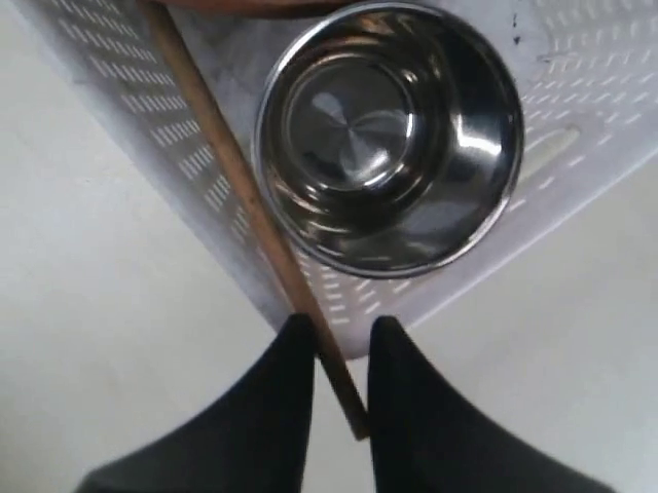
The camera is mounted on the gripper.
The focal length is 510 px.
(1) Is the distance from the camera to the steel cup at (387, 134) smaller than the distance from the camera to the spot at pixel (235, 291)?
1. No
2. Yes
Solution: 2
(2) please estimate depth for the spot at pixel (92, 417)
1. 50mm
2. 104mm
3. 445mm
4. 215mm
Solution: 4
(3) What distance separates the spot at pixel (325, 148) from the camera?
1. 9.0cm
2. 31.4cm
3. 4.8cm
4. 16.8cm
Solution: 4
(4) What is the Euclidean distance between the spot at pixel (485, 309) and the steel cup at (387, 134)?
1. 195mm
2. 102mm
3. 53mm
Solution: 2
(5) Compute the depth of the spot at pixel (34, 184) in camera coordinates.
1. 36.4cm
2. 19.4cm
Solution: 2
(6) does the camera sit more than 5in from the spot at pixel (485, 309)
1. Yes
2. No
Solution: 1
